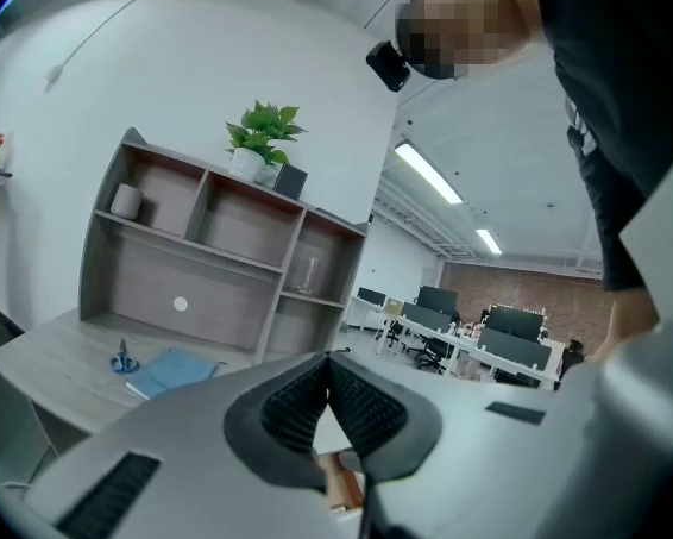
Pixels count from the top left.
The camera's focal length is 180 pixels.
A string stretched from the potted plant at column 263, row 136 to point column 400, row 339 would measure 12.1 feet.
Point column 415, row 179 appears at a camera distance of 8.0 feet.
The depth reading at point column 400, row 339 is 10.9 feet.
